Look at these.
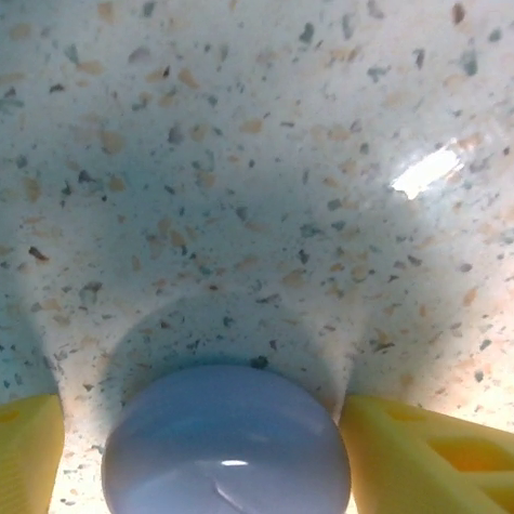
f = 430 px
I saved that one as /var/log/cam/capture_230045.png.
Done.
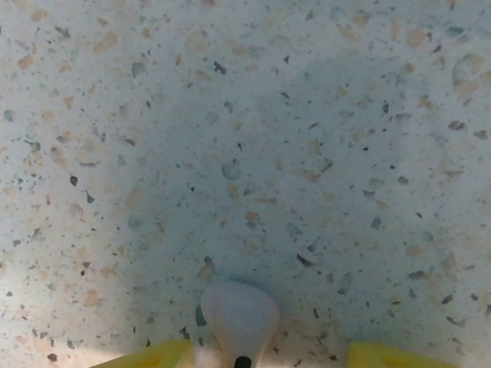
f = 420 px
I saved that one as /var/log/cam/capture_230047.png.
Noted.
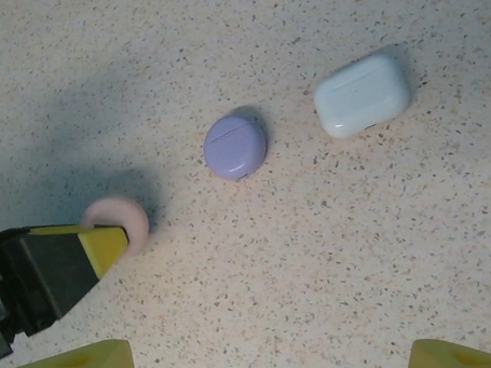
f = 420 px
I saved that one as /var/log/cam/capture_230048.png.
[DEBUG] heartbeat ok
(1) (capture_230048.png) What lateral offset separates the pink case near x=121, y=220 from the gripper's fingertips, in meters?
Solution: 0.109 meters to the left
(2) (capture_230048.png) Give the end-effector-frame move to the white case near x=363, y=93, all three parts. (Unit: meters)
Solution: 0.061 meters to the right, then 0.016 meters up, then 0.206 meters forward
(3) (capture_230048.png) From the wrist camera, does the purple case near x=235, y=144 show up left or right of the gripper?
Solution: left
